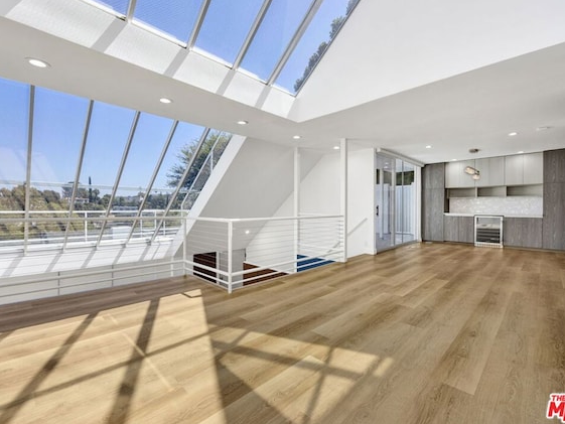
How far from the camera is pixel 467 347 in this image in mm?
2147

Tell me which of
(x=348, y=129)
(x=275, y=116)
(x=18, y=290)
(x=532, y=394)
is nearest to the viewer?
(x=532, y=394)

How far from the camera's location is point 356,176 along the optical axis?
22.5 feet

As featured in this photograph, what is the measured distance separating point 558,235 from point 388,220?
3.74 meters

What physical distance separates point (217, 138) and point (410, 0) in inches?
146

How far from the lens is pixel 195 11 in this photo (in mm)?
2852

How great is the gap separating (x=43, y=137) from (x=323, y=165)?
6.02m

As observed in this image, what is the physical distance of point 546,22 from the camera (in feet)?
8.01

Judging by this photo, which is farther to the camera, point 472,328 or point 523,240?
point 523,240

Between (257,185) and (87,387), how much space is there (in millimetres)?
5768

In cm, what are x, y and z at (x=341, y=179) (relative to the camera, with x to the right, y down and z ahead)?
(115, -63, 555)

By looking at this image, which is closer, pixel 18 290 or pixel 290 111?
pixel 290 111

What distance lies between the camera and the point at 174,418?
1372mm

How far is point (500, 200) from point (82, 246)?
33.8 feet

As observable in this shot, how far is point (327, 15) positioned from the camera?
3.61 m

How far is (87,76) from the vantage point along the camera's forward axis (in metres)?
2.82

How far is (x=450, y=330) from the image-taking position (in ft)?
8.00

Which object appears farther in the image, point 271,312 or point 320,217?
point 320,217

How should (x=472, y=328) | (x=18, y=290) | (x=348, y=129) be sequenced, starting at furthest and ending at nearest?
(x=18, y=290), (x=348, y=129), (x=472, y=328)

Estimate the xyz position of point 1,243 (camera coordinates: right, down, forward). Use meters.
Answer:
(-5.12, 0.57, 4.95)

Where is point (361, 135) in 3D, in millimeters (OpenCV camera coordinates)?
(1461, -1434, 5325)

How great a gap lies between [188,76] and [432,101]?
9.68 feet

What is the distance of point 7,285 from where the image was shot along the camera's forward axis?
2620 millimetres
